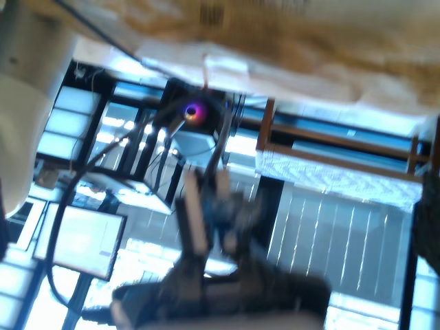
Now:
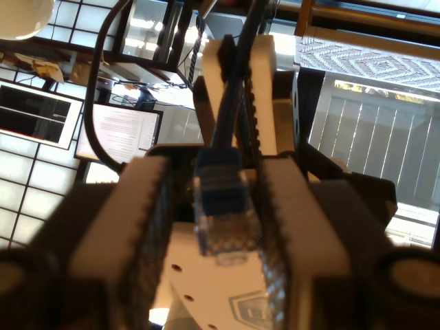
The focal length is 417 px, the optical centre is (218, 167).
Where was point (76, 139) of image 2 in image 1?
[36, 239]
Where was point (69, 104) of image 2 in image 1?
[31, 204]
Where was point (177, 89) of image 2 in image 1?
[142, 196]
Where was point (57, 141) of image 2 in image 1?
[15, 242]
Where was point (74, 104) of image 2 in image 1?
[37, 205]
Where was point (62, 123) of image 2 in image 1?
[22, 223]
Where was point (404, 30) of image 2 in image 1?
[354, 148]
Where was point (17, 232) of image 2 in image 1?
out of view
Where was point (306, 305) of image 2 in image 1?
on the gripper
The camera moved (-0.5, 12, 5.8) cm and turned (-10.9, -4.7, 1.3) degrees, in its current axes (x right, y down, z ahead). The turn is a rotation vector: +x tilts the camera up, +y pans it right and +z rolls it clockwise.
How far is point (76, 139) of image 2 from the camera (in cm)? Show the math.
Same point in image 1: (36, 239)
Lens distortion: small
Corrected for the turn = (36, 239) rotated by (10.9, 4.7, -1.3) degrees = (79, 161)
Shift in y = 161 - 139 = 22 px
Pixels from centre = 161 - 167 = -6 px
Depth = (focal length * move down - pixels from centre * move ahead) / shift = (417 * 12 - (-6) * 5.8) / 22 = (5004 - (-34.8)) / 22 = 5038.8 / 22 = 229.0 cm
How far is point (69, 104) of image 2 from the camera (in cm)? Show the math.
Same point in image 1: (31, 204)
Lens distortion: small
Corrected for the turn = (31, 204) rotated by (10.9, 4.7, -1.3) degrees = (71, 128)
Shift in y = 128 - 104 = 24 px
Pixels from centre = 128 - 167 = -39 px
Depth = (focal length * move down - pixels from centre * move ahead) / shift = (417 * 12 - (-39) * 5.8) / 24 = (5004 - (-226.2)) / 24 = 5230.2 / 24 = 217.9 cm
